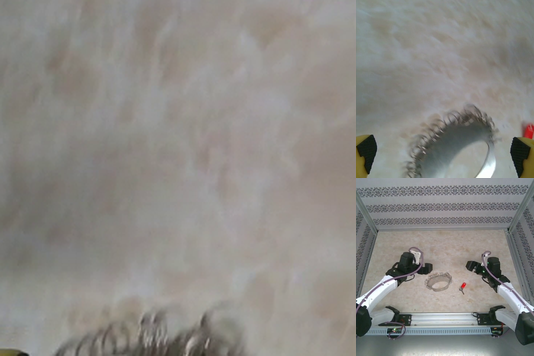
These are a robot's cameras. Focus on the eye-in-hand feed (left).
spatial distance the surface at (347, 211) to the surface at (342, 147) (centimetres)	3
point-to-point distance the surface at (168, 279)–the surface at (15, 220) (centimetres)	21
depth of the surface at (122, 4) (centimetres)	48
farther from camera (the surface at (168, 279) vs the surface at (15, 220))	surface at (15, 220)
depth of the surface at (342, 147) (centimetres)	27
